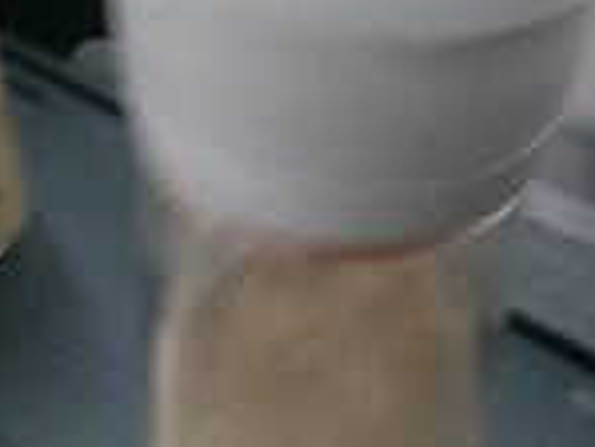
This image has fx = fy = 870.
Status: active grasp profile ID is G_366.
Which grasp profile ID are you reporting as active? Profile G_366
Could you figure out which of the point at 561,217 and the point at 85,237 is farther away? The point at 561,217
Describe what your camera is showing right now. A blurry close-up of a clear container with a wide white lid and tan contents, with a dark blue-grey surface behind it.
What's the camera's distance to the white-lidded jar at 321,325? 120 mm
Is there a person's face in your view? No, there is no face in view.
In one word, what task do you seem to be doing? Grasping
